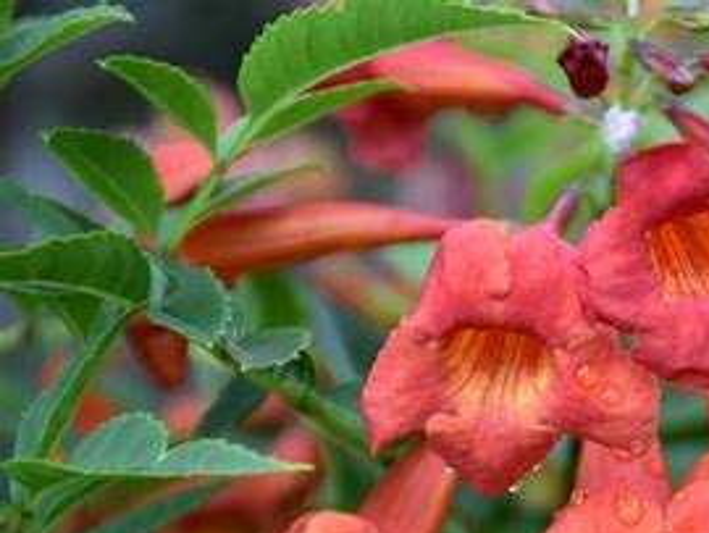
The camera is separated from the serrated green leaf at column 143, row 458 by 50.2 centimetres.
The picture puts the flower cluster at a depth of 51.4 centimetres.
